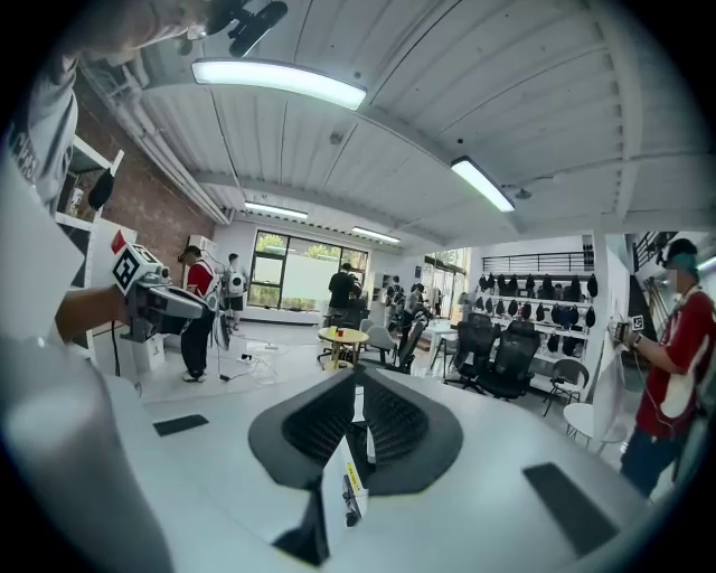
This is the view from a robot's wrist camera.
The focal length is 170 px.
How far off is the spot at pixel (255, 188) from whoever took this picture? Report lengths in feet. Answer in JSON.
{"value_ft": 7.7}
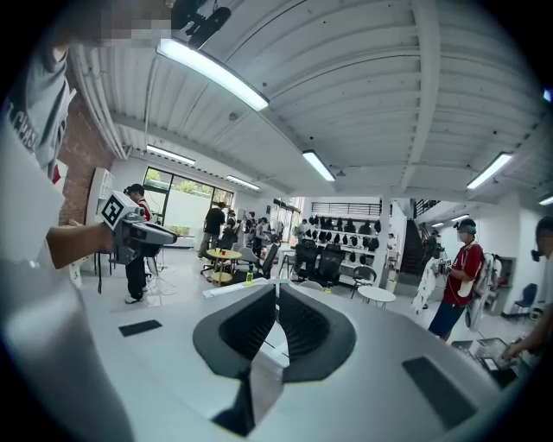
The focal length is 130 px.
How far off is the spot at pixel (333, 268) from whoever took this picture? Report lengths in feet. Answer in JSON.
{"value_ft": 8.3}
